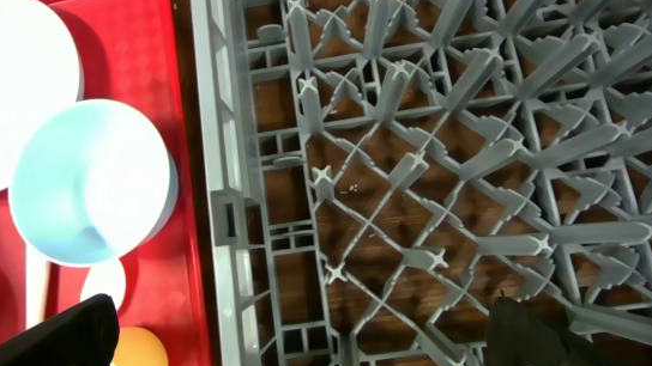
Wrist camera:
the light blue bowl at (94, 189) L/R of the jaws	left
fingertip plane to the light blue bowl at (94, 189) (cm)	20.7
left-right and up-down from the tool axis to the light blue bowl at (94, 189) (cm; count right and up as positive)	-17.0, -7.2
